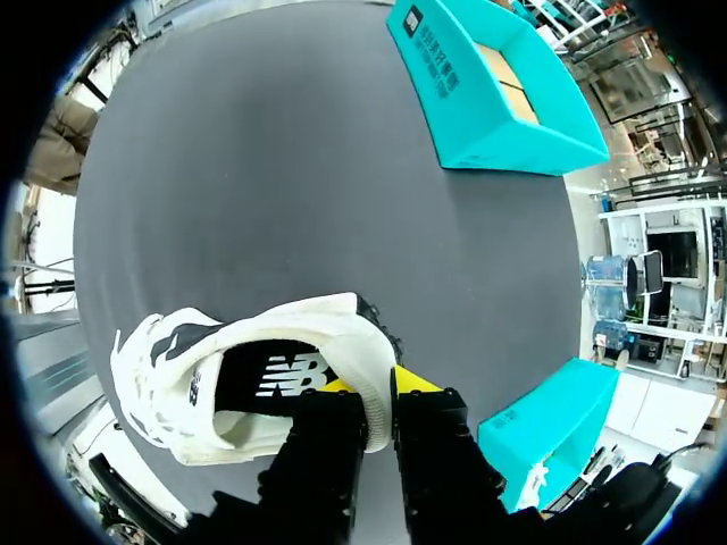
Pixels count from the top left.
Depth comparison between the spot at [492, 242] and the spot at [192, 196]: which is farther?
spot at [492, 242]

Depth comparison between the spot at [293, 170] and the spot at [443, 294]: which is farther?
spot at [443, 294]

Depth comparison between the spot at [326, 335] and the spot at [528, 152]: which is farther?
spot at [528, 152]

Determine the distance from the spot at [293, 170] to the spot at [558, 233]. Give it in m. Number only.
0.455

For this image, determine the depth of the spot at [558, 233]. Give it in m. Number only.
0.358

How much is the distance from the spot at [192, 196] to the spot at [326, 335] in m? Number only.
0.260

